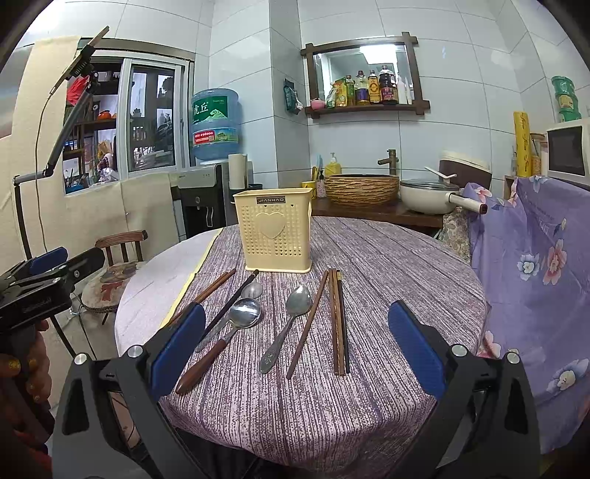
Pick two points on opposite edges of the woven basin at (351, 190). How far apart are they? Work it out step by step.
True size ≈ 13.8 cm
Opposite edges: (362, 174), (362, 206)
Apparent size = 206 - 174 = 32 px
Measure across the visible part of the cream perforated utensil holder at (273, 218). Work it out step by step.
True size ≈ 13.3 cm
Opposite edges: (239, 230), (309, 230)
Apparent size = 309 - 239 = 70 px
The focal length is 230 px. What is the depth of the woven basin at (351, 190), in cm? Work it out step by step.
Distance = focal length × true size / apparent size = 230 × 13.8 / 32 = 99.2 cm
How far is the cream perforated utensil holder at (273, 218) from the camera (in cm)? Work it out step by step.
Distance = focal length × true size / apparent size = 230 × 13.3 / 70 = 43.7 cm
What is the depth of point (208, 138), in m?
0.976
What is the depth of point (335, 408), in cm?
15.9
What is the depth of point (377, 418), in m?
0.141
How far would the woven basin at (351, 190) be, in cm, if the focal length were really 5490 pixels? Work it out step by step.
Distance = focal length × true size / apparent size = 5490 × 13.8 / 32 = 2367.6 cm
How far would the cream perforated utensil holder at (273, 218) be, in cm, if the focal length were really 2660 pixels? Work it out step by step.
Distance = focal length × true size / apparent size = 2660 × 13.3 / 70 = 505.4 cm
